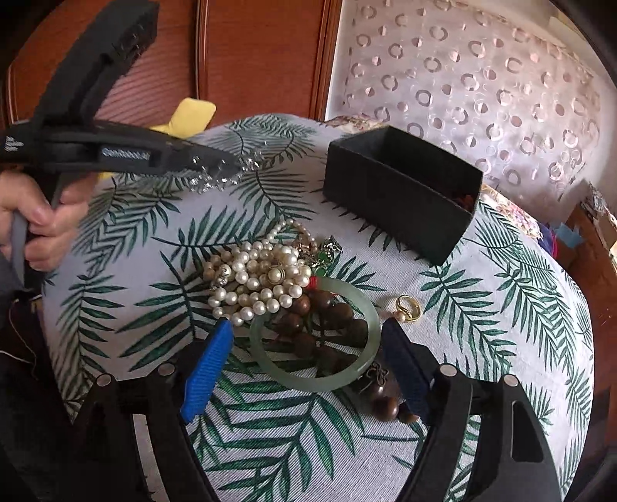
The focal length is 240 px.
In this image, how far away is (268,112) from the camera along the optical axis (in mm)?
974

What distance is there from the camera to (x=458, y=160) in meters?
0.208

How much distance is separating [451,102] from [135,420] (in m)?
2.186

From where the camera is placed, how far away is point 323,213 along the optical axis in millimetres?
206

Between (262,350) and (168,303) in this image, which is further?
(168,303)

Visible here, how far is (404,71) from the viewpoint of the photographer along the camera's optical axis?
4.480 ft

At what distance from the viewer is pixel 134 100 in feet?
1.589

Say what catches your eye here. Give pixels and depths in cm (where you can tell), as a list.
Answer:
- leaf-print cloth [482,309]: 15.1 cm
- black box [401,193]: 16.2 cm
- green bangle [312,380]

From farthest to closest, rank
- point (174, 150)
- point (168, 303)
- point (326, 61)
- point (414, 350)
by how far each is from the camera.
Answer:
point (326, 61) → point (168, 303) → point (174, 150) → point (414, 350)

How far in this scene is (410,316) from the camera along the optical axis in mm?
139

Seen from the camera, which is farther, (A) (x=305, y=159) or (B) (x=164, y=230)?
(A) (x=305, y=159)

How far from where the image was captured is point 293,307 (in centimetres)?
13.0

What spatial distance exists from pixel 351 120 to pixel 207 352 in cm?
139.3

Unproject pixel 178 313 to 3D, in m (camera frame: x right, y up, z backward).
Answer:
(-0.082, -0.033, -0.133)

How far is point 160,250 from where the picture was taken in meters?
0.164

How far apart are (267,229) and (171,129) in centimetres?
51.0

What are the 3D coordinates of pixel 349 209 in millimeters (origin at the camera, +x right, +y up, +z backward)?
(38, 46, -209)

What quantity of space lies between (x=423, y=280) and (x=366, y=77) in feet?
7.272
